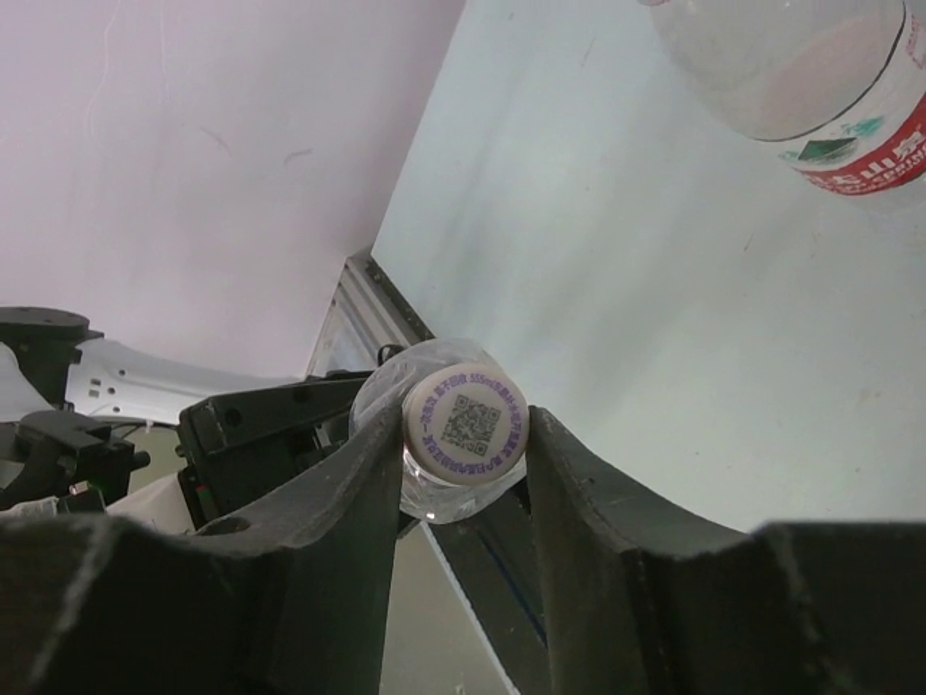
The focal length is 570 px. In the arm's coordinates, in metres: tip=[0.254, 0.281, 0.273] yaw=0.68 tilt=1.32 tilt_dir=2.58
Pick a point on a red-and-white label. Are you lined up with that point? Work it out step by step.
Red-and-white label: at (865, 152)
Where the gripper would land, going straight down: (849, 457)
Error right in the image ≈ 0.059 m
Error up in the image ≈ 0.114 m
Image right, in the arm's axes = (cos(yaw), sin(yaw)) = (cos(0.68), sin(0.68)) = (0.778, 0.629)
Image up, in the arm's axes = (-sin(yaw), cos(yaw)) = (-0.629, 0.778)
Move = error right × image right + error up × image up = 0.059 × (0.778, 0.629) + 0.114 × (-0.629, 0.778) = (-0.026, 0.126) m
Target = tip + move = (0.254, 0.281) + (-0.026, 0.126) = (0.228, 0.407) m
Length of the move = √((-0.026)² + 0.126²) = 0.129 m
Lined up (within 0.02 m)? 0.129 ≥ 0.02, so no
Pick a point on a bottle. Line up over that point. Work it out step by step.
Bottle: at (465, 411)
Where the gripper would land, going straight down: (849, 457)
Error right in the image ≈ 0.013 m, ignoring height (the point only appears left of the landing spot because of the viewpoint)
Error up in the image ≈ -0.001 m
Image right, in the arm's axes = (cos(yaw), sin(yaw)) = (cos(0.68), sin(0.68)) = (0.778, 0.629)
Image up, in the arm's axes = (-sin(yaw), cos(yaw)) = (-0.629, 0.778)
Move = error right × image right + error up × image up = 0.013 × (0.778, 0.629) + (-0.001) × (-0.629, 0.778) = (0.011, 0.007) m
Target = tip + move = (0.254, 0.281) + (0.011, 0.007) = (0.265, 0.288) m
Length of the move = √(0.011² + 0.007²) = 0.013 m
Lined up to begin with (within 0.02 m)? 0.013 < 0.02, so yes
